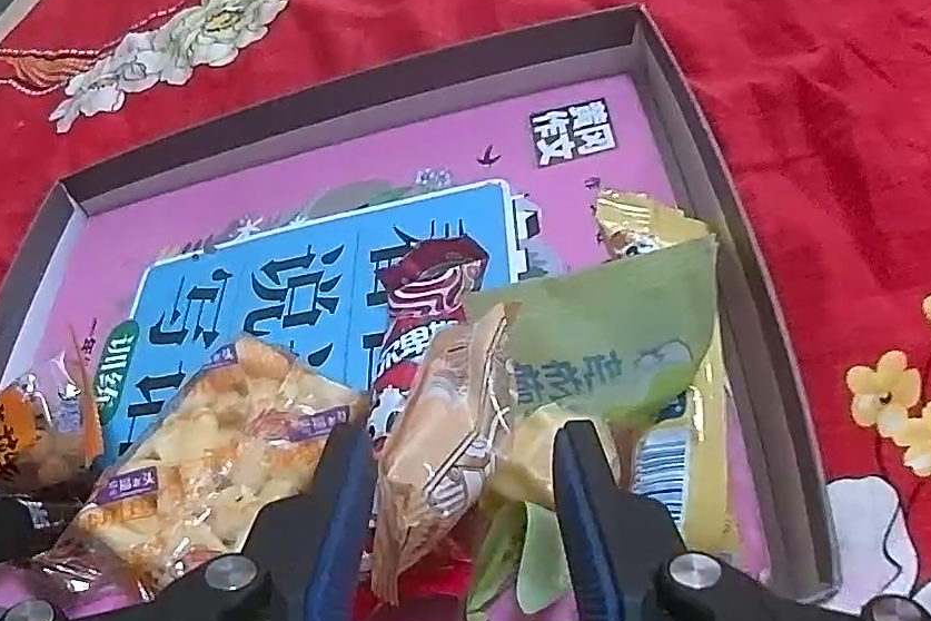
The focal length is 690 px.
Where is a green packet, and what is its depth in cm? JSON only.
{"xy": [615, 338], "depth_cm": 16.4}
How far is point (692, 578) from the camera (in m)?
0.074
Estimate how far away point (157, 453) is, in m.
0.160
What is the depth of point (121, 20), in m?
0.485
